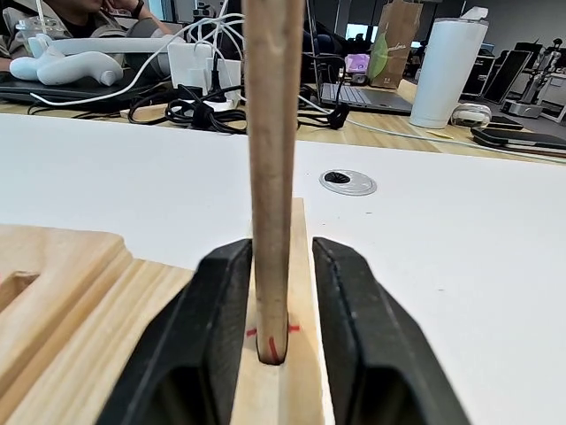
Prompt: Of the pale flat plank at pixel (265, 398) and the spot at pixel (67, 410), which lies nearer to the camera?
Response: The spot at pixel (67, 410).

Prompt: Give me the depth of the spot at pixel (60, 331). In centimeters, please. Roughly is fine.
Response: 10 cm.

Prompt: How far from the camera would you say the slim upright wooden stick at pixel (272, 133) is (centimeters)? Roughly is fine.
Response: 6 cm.

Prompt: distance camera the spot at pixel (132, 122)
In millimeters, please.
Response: 405 mm.

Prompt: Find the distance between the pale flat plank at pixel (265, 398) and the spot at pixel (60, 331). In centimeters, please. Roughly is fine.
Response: 8 cm.

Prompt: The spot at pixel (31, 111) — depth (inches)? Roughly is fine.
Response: 17 in.

